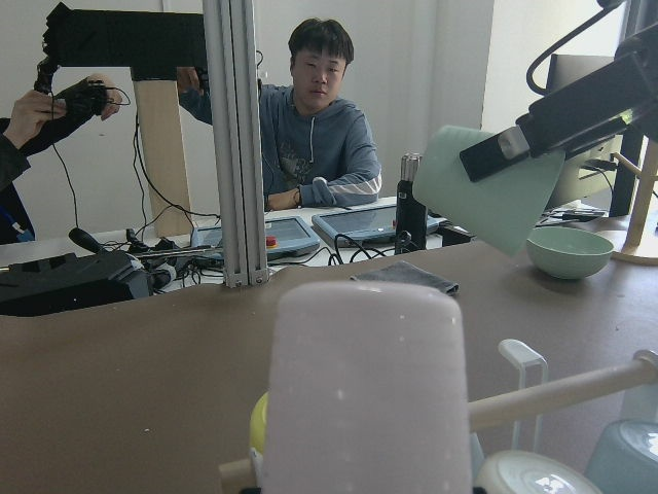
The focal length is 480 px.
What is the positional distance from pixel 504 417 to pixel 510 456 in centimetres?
1.7

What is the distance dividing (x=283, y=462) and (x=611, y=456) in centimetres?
18.7

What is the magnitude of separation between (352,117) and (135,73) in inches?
27.00

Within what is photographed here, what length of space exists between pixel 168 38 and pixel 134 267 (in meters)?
0.620

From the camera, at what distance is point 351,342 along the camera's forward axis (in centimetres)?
10.7

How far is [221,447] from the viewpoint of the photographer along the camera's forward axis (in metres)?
0.437

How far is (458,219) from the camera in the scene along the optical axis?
0.400 meters

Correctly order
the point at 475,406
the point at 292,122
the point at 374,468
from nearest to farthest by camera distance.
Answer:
the point at 374,468 → the point at 475,406 → the point at 292,122

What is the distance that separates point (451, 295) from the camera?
719 mm

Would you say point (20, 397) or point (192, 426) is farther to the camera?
point (20, 397)

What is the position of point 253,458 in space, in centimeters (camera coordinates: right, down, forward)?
(-3.1, 8.5, 19.6)

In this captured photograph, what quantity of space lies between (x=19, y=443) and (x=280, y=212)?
1.021m

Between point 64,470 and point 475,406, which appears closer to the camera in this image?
point 475,406

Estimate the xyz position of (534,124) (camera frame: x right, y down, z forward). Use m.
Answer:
(0.142, -0.087, 0.332)

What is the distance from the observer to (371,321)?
0.108 meters

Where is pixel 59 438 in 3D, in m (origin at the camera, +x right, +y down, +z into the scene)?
(-0.254, 0.178, 0.448)

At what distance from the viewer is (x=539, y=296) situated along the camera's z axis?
717 millimetres

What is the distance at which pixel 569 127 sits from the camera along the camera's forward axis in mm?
319

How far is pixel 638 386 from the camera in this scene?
0.861ft

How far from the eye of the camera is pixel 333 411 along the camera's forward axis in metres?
0.104

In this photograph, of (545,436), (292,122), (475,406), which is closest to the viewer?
(475,406)

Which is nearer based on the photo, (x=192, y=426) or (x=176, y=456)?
(x=176, y=456)

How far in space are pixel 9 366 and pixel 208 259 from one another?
52.4 cm
